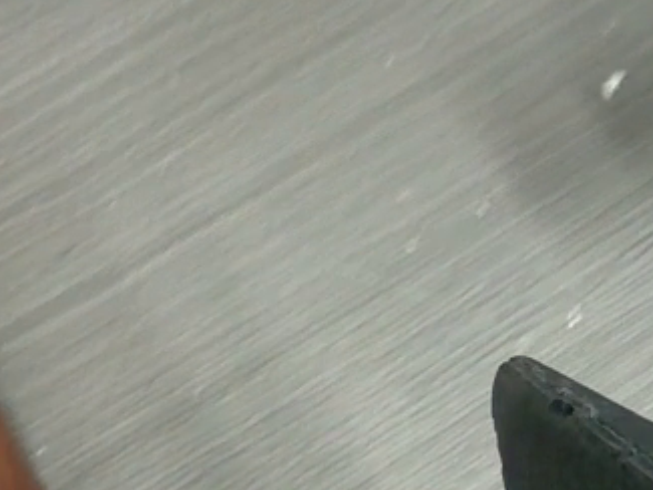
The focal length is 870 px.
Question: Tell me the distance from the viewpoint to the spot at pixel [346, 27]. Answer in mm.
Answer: Approx. 395 mm.

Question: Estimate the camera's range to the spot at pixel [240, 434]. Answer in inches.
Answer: Approx. 13.7 in.

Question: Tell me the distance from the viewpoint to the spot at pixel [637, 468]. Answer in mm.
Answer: Approx. 94 mm.

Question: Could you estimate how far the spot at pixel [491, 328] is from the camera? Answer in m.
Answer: Approx. 0.364 m.

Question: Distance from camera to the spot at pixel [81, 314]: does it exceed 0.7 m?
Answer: No.

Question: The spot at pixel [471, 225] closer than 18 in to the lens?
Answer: Yes.

